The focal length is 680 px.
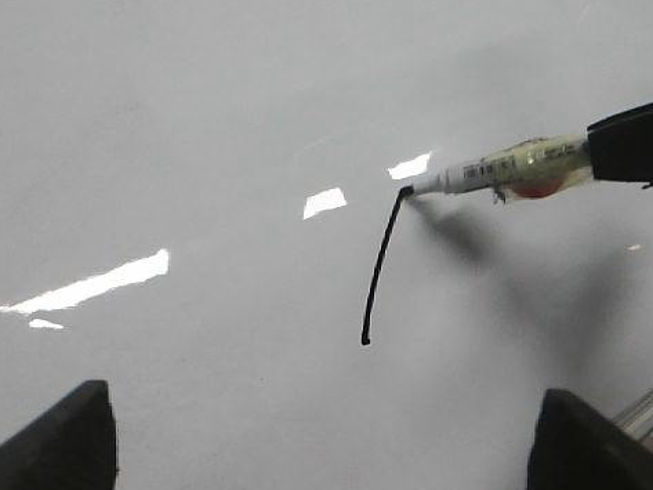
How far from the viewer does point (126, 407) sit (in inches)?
9.76

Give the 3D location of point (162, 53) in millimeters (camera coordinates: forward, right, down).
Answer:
(275, -66, -78)

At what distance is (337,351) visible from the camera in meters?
0.300

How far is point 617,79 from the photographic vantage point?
1.458 ft

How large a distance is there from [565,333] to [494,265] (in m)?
0.062

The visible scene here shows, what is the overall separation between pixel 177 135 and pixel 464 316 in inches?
6.61

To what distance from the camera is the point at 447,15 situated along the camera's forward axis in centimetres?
36.9

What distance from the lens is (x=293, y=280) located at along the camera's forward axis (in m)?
0.293

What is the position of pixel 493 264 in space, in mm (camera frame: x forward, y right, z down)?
(361, 88, 10)

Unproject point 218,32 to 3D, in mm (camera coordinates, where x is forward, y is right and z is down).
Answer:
(291, -46, -91)

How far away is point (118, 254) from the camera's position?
0.254 m

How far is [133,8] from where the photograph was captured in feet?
0.888

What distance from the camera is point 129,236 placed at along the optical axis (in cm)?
25.8

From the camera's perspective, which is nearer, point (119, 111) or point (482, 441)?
point (119, 111)

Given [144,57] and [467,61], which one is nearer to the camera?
[144,57]

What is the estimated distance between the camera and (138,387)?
251 mm

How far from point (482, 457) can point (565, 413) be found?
24.8cm

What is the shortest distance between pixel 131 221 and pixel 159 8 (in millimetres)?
89

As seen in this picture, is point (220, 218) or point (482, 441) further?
point (482, 441)

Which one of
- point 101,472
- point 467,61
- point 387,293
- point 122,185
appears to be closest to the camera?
point 101,472

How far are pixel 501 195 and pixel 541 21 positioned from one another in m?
0.121

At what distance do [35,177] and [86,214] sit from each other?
2.1 centimetres

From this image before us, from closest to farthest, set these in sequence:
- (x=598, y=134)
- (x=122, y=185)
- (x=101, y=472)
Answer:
(x=101, y=472), (x=122, y=185), (x=598, y=134)
